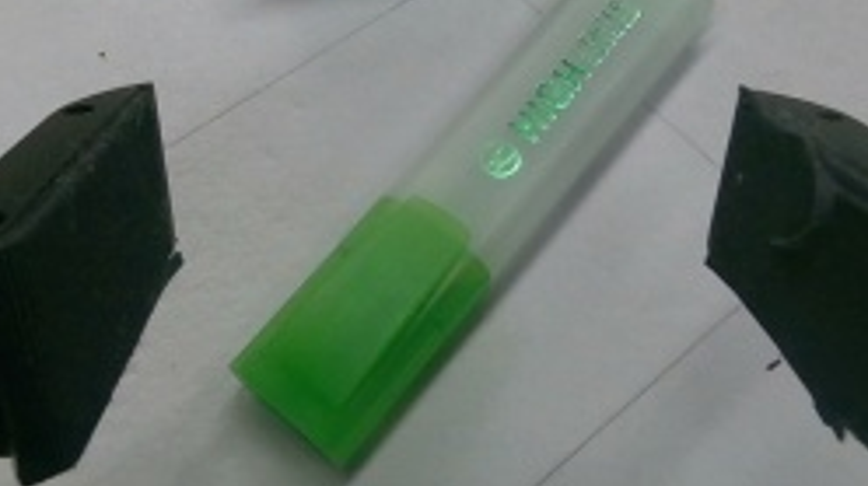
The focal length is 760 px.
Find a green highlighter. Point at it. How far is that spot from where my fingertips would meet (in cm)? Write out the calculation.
Where the fingertips would meet: at (425, 173), depth ≈ 10.8 cm
Green highlighter: at (348, 351), depth ≈ 11.8 cm
Forward = object depth − fingertip depth = 11.8 − 10.8 = 1.0 cm
Right of the fingertips ≈ -1.1 cm
Down from the fingertips ≈ 2.7 cm
Distance = √(forward² + right² + down²) = √(1.0² + (-1.1)² + 2.7²) = 3.1 cm
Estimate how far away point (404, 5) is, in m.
0.167
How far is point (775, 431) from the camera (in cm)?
12.2
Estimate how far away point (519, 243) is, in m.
0.131
